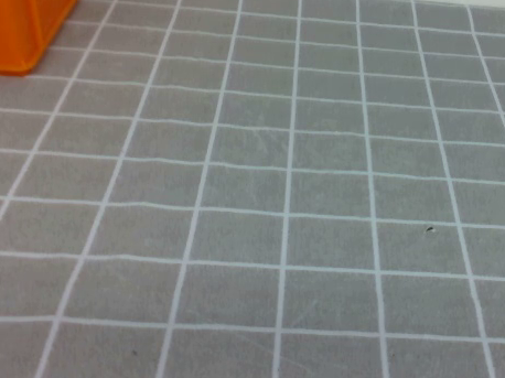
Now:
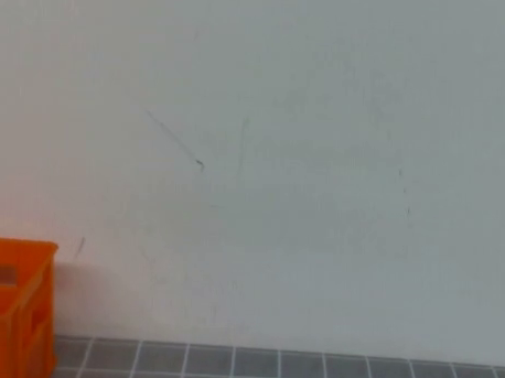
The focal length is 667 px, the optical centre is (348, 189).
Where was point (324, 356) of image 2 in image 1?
[410, 1]
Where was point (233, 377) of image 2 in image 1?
[299, 18]
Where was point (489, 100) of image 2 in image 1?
out of view
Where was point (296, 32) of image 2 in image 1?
out of view
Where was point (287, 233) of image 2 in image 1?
out of view
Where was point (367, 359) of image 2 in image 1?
[464, 6]
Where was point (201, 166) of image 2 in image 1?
out of view
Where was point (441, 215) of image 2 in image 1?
out of view
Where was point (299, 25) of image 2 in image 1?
out of view
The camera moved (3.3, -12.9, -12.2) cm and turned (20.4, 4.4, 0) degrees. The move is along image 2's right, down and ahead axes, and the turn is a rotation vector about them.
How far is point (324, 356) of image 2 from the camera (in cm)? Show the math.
Same point in image 1: (410, 1)
Lens distortion: small
Corrected for the turn = (410, 1) rotated by (-20.4, -4.4, 0) degrees = (357, 244)
Disparity in y = 244 - 356 = -112 px
Pixels from centre = 244 - 189 = 55 px
Depth = (focal length * move down - pixels from centre * move ahead) / disparity = (667 * (-12.9) - 55 * (-12.2)) / (-112) = (-8604.3 - (-671)) / (-112) = -7933.3 / (-112) = 70.8 cm
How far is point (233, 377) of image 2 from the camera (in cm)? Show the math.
Same point in image 1: (299, 18)
Lens distortion: small
Corrected for the turn = (299, 18) rotated by (-20.4, -4.4, 0) degrees = (249, 259)
Disparity in y = 259 - 377 = -118 px
Pixels from centre = 259 - 189 = 70 px
Depth = (focal length * move down - pixels from centre * move ahead) / disparity = (667 * (-12.9) - 70 * (-12.2)) / (-118) = (-8604.3 - (-854)) / (-118) = -7750.3 / (-118) = 65.7 cm
